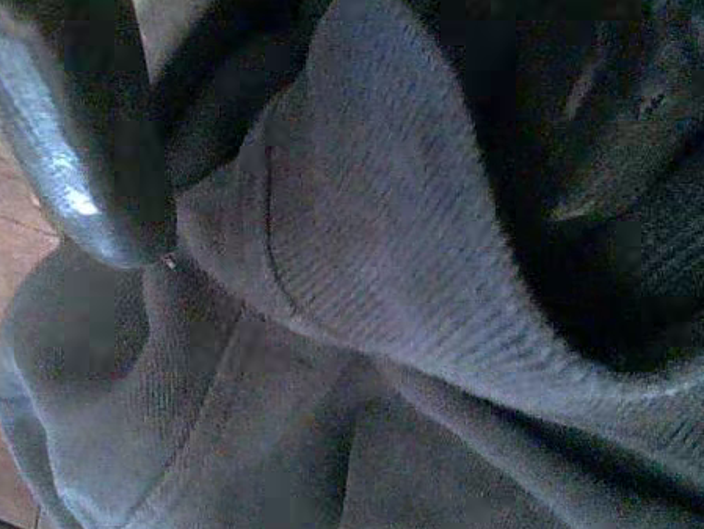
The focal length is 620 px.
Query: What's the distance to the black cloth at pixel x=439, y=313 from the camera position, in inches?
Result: 2.8in
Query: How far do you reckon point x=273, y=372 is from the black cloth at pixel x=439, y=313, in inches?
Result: 2.1in
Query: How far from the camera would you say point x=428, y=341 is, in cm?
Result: 7.2cm
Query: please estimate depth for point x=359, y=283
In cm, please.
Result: 7.5cm
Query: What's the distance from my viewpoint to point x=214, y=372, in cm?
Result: 11.4cm
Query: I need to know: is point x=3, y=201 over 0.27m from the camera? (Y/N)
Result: Y
